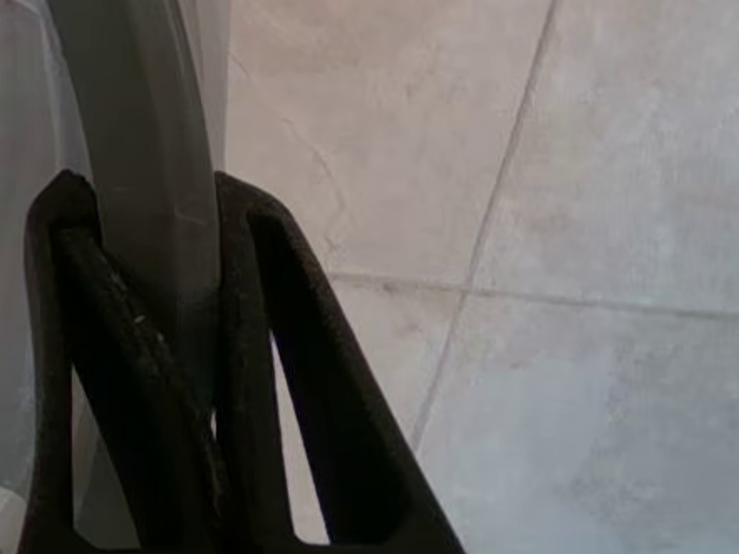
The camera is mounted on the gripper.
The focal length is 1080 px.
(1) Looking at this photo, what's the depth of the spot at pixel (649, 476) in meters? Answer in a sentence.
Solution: The spot at pixel (649, 476) is at a depth of 0.563 m.
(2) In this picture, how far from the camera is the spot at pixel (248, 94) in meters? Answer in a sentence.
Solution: The spot at pixel (248, 94) is at a depth of 0.412 m.
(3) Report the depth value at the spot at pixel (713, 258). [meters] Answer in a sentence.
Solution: The distance from the camera to the spot at pixel (713, 258) is 0.512 m.
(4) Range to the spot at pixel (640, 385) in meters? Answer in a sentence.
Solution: The z-distance from the camera to the spot at pixel (640, 385) is 0.536 m.
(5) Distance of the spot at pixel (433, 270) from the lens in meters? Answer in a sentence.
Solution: Measured from the camera, the spot at pixel (433, 270) is 0.475 m away.
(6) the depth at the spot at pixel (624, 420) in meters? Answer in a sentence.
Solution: The scene depth at the spot at pixel (624, 420) is 0.544 m.
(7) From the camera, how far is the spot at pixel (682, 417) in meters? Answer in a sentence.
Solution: From where the picture was taken, the spot at pixel (682, 417) is about 0.552 m away.
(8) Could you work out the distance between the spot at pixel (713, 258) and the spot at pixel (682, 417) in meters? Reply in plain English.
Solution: Straight-line distance, the spot at pixel (713, 258) to the spot at pixel (682, 417): 0.084 m.
